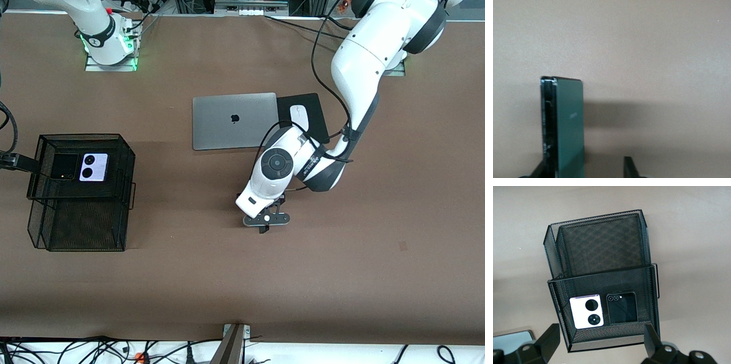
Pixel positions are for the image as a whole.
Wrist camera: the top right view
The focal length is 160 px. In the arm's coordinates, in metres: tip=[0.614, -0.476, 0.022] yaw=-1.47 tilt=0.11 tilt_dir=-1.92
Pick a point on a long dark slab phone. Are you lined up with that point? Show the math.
Long dark slab phone: pixel (570, 125)
Where the gripper would land: (587, 151)
Offset right in the picture ≈ -0.014 m
Offset up in the picture ≈ 0.046 m
Picture right, in the arm's axes = (cos(yaw), sin(yaw)) = (cos(-1.47), sin(-1.47)) = (0.101, -0.995)
Picture up, in the arm's axes = (-sin(yaw), cos(yaw)) = (0.995, 0.101)
Move = offset right × picture right + offset up × picture up = -0.014 × (0.101, -0.995) + 0.046 × (0.995, 0.101) = (0.044, 0.019) m
New position = tip + move = (0.614, -0.476) + (0.044, 0.019) = (0.658, -0.457) m
Distance to move = √(0.044² + 0.019²) = 0.048 m
Lined up (within 0.02 m)? 0.048 ≥ 0.02, so no
